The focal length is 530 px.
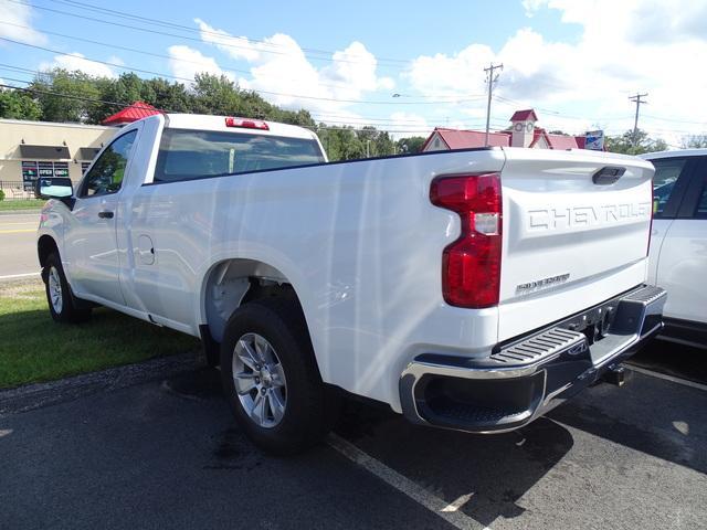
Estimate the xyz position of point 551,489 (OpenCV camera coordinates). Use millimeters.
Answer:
(1041, 1180, 2807)

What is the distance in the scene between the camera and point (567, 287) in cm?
264

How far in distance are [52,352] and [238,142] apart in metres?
2.57

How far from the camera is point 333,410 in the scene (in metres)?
2.91

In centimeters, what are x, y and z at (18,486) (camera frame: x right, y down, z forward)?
(-181, 119, 288)

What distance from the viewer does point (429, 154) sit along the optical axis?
2.21 m

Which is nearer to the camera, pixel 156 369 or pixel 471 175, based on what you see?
pixel 471 175

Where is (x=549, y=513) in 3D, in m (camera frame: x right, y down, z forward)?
(0.95, 1.21, 2.60)

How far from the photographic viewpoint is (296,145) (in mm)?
5094

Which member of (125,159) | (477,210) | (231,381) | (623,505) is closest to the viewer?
(477,210)

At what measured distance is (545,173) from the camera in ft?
7.72

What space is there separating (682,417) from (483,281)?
252 cm

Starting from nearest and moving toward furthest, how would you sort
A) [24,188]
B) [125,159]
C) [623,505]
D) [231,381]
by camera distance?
[623,505] < [231,381] < [125,159] < [24,188]

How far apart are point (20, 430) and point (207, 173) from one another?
2298 millimetres

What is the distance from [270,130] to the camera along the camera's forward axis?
496cm

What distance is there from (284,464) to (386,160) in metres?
1.84

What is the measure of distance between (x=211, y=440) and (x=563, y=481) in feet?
6.86

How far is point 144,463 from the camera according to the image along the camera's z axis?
122 inches

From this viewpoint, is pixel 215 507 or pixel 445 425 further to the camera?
pixel 215 507

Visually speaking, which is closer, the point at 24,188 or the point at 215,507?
the point at 215,507

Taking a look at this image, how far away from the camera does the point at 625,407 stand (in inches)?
151

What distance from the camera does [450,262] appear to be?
83.6 inches

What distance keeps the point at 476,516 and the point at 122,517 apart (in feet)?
5.65
